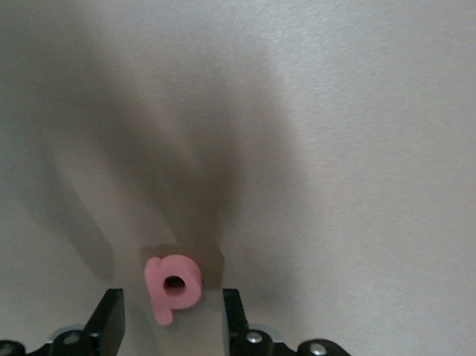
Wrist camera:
(1) Is the pink letter small enough across to fit a 0.04 meters opening?
Options: Yes | No
Solution: Yes
(2) I'd like the distance from the camera to the pink letter.
Options: 0.16 meters | 0.32 meters
Solution: 0.16 meters
